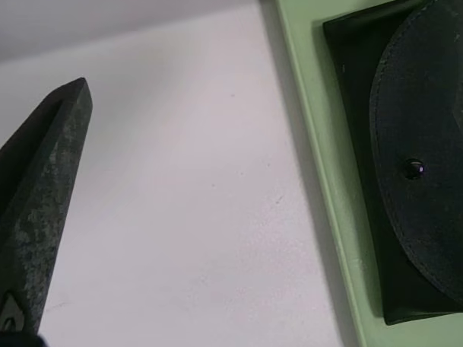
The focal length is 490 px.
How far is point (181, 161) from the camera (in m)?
0.260
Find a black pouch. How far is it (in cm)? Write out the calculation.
Pixel: (402, 42)
Edges: (392, 2), (459, 311)
Span in the image = √((459 - 392)² + (311 - 2)²) = 316 px
Real span ≈ 15.8 cm
Distance from the camera = focal length · real span / span in the image = 490 · 15.8 / 316 = 24.5 cm
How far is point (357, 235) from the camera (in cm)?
26.3
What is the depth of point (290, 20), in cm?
26.8
